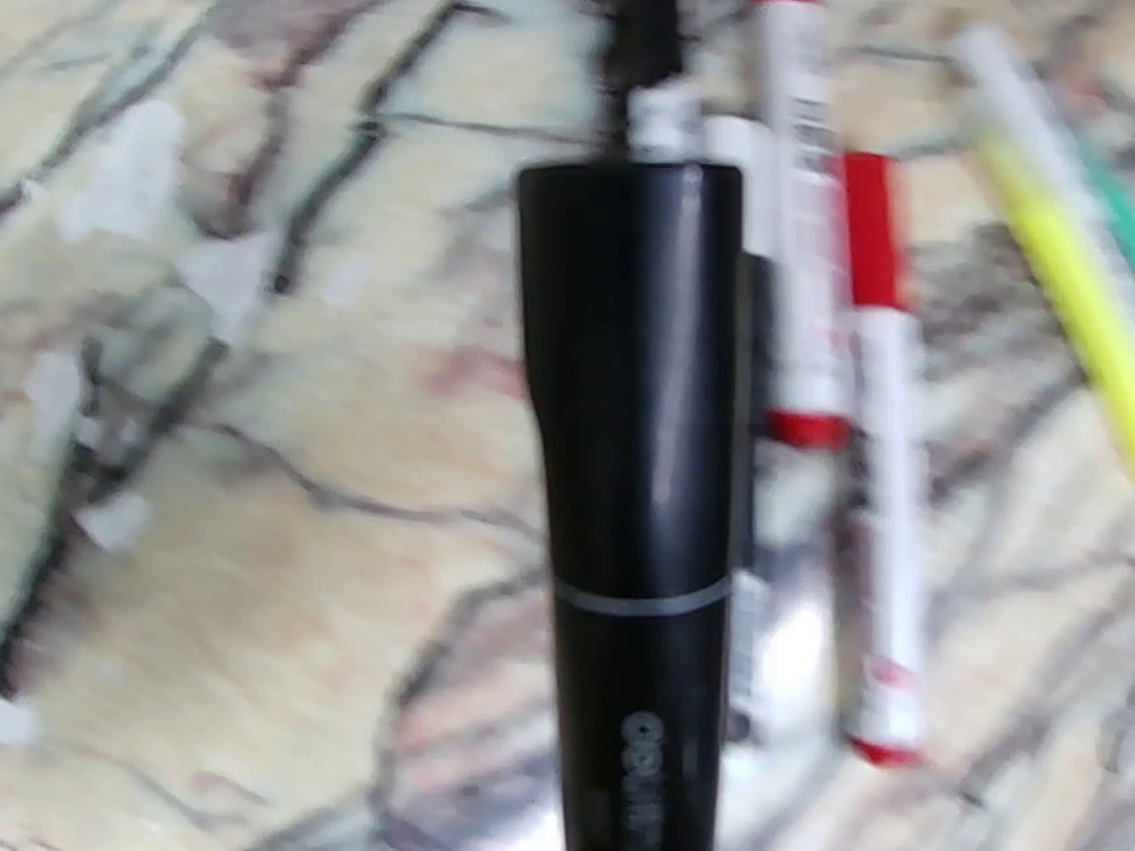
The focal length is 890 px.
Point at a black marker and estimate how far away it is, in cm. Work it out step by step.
Position in the image: (638, 591)
Edge pixels: (550, 571), (736, 564)
Size in pixels = √((736 - 550)² + (571 - 564)²) = 186 px
Real size ≈ 1.3 cm
Depth = focal length × real size / size in pixels = 890 × 1.3 / 186 = 6.2 cm
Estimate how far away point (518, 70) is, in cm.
17.8
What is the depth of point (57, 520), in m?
0.154
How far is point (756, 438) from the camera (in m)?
0.193
